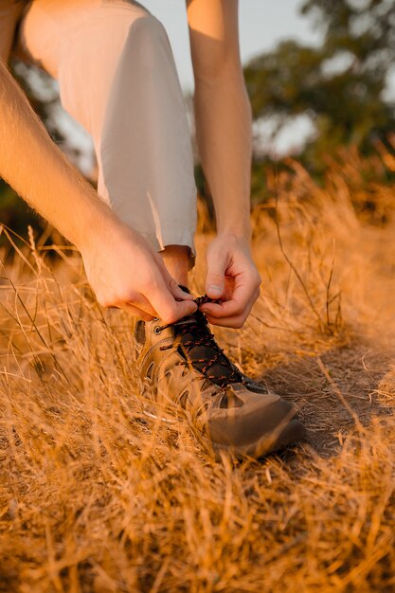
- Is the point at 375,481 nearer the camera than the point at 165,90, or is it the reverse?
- the point at 375,481
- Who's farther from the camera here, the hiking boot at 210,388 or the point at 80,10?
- the point at 80,10
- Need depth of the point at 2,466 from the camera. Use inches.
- about 41.4 inches
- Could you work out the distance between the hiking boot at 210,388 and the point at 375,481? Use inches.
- about 9.2 inches
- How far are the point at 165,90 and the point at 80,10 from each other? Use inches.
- about 6.9 inches
